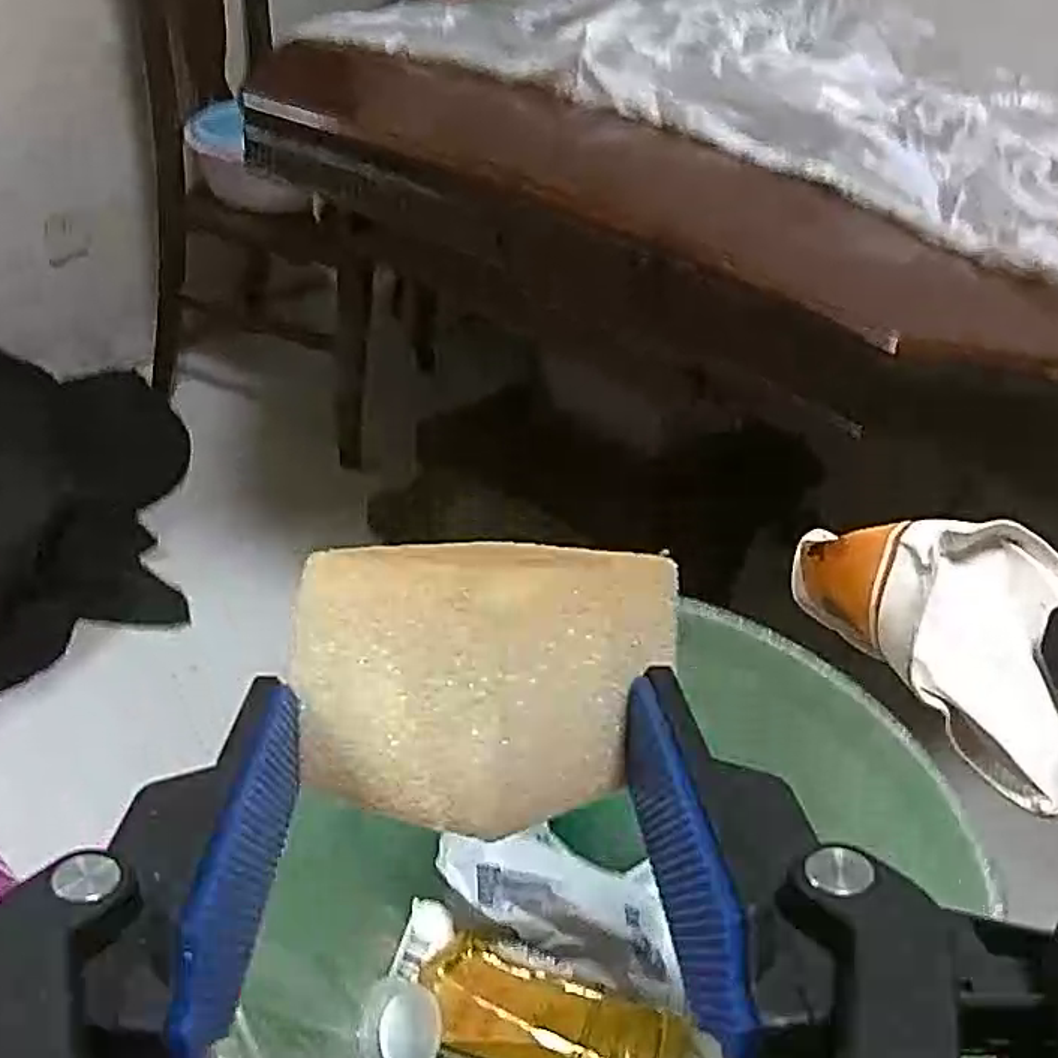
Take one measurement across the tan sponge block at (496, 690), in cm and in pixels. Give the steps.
Physical span ≈ 4.4 cm
Opposite edges: (287, 671), (627, 702)
Span in the image = √((627 - 287)² + (702 - 671)²) = 341 px
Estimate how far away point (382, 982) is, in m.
0.310
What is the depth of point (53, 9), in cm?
123.1
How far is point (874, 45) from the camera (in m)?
1.195
